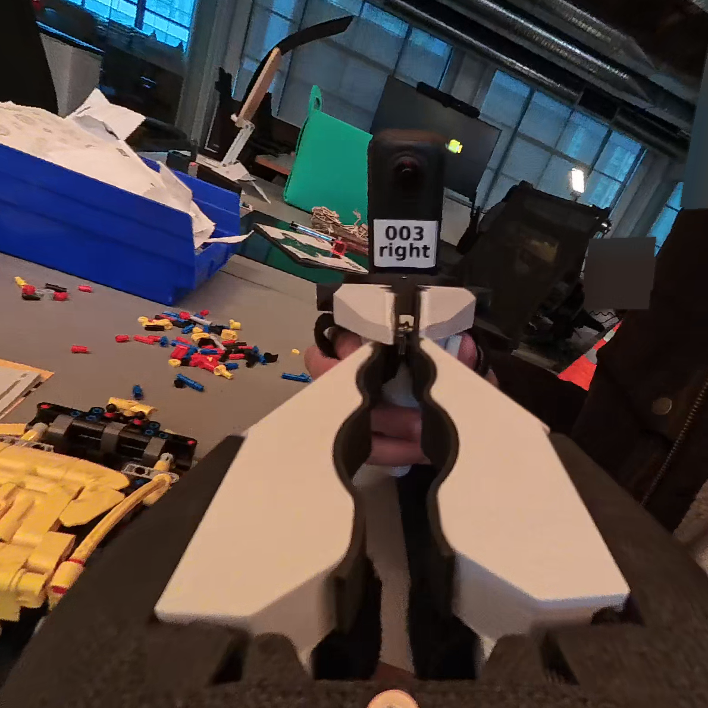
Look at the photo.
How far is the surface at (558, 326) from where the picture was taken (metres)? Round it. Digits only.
3.75
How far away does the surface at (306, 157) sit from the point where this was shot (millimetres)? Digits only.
1422
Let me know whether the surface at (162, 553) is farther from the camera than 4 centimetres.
yes
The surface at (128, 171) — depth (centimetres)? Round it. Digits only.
56
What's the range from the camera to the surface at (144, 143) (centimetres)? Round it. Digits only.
140
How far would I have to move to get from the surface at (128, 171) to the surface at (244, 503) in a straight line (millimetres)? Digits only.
567
